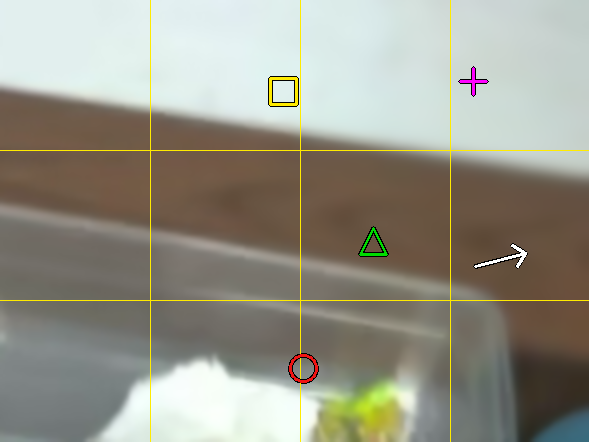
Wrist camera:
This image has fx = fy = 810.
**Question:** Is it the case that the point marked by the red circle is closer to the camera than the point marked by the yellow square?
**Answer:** yes

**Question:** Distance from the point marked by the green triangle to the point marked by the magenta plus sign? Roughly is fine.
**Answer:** around 158 millimeters

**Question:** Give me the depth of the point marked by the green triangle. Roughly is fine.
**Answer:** around 596 millimeters

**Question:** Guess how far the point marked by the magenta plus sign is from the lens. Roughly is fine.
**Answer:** around 637 millimeters

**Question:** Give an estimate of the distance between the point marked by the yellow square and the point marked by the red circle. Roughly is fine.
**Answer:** around 262 millimeters

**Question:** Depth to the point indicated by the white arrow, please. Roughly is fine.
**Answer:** around 603 millimeters

